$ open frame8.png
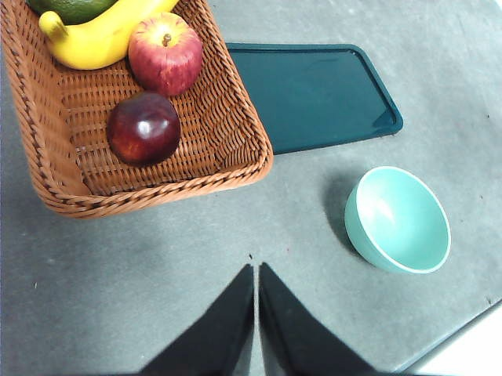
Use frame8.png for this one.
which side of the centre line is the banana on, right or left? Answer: left
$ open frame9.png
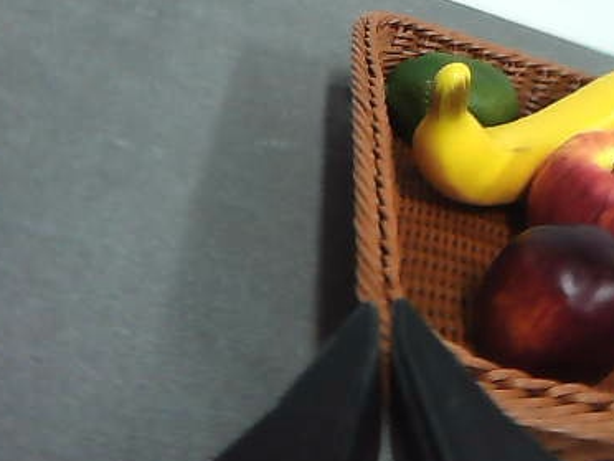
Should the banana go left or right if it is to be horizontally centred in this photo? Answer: left
